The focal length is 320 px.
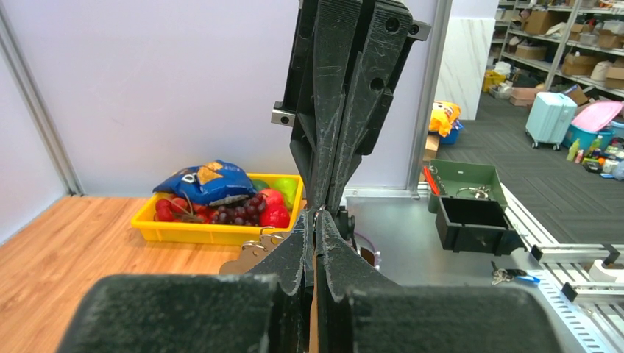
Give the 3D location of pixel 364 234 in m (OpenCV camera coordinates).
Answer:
(0.113, 0.134, 0.771)

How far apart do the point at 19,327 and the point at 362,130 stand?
71.5 cm

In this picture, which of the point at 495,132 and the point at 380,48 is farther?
the point at 495,132

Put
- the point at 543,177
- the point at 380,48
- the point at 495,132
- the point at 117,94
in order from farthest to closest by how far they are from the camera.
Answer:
the point at 495,132 > the point at 543,177 > the point at 117,94 > the point at 380,48

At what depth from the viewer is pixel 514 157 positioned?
3.102m

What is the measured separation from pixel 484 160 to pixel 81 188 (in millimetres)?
3110

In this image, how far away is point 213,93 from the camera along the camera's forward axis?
2.707ft

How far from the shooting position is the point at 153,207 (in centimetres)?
76.8

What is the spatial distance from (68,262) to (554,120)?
3928 mm

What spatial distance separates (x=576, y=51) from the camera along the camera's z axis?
4.191 m

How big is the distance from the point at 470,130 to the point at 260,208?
358.5 cm

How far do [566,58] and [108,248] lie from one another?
5390mm

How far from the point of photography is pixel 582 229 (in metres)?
2.133

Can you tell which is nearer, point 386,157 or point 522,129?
point 386,157

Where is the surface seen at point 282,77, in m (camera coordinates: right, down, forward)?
(-0.088, -0.258, 0.805)

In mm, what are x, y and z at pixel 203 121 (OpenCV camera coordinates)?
(-311, -157, 864)

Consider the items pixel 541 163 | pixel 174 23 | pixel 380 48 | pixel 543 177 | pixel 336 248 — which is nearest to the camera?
pixel 336 248

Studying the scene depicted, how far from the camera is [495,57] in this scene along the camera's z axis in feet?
19.190

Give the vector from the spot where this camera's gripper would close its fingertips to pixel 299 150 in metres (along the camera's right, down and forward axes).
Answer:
(-0.011, -0.037, 0.068)

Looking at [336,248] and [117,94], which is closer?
[336,248]

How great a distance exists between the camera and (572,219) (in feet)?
7.291

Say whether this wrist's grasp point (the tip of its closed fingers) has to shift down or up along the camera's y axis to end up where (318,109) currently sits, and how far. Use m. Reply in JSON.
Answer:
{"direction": "up", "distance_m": 0.055}

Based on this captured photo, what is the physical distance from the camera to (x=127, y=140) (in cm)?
89.2

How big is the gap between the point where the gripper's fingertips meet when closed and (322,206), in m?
0.019

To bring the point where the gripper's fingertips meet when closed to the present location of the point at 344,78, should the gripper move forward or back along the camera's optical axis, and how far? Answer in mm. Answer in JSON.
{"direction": "forward", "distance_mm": 28}

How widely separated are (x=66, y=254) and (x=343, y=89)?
2.660 ft

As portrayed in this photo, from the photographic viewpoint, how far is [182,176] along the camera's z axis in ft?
2.585
